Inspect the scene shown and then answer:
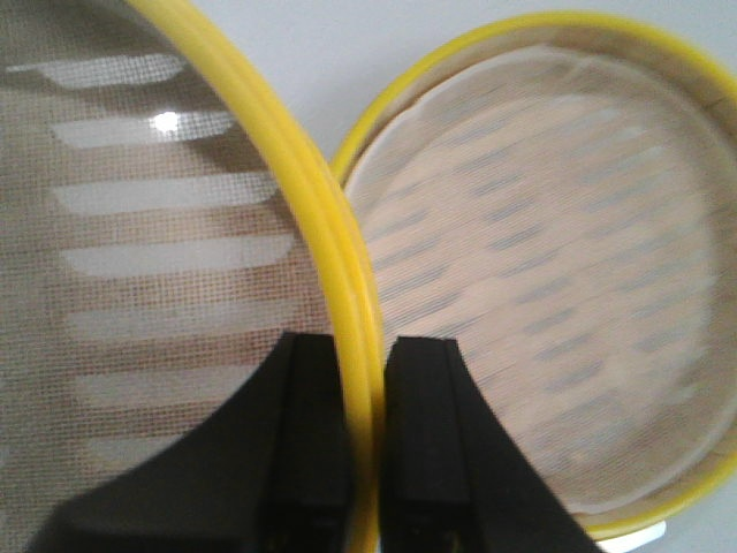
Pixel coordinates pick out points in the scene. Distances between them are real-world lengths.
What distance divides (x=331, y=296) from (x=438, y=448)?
0.100 feet

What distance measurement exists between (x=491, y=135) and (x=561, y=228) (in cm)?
5.6

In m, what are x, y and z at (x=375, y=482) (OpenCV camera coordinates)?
(0.001, 0.036, 0.090)

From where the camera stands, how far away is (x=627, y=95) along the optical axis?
27.7 cm

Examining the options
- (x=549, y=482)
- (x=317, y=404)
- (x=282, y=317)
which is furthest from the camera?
(x=549, y=482)

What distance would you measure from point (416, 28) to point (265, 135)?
24.4 centimetres

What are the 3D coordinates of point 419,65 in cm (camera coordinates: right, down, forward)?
(2.2, -7.9, 24.2)

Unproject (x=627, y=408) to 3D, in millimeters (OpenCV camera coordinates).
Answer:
(116, 71, 257)

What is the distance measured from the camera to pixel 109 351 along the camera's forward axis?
0.583ft

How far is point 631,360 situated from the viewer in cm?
26.1

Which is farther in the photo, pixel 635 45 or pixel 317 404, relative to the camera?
pixel 635 45

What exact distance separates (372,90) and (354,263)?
228 millimetres

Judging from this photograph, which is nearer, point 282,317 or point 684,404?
point 282,317

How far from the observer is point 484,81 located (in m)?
0.27

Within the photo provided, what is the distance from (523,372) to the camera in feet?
0.84

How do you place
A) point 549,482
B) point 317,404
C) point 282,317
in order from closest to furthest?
point 317,404 → point 282,317 → point 549,482

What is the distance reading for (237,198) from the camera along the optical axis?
0.585 ft

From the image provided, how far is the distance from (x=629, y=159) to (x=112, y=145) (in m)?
0.23

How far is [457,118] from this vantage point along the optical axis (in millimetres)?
274

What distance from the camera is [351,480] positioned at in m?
0.09

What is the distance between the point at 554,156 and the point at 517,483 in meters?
0.23

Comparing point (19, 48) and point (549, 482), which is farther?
point (549, 482)

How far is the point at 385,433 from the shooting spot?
9.0cm
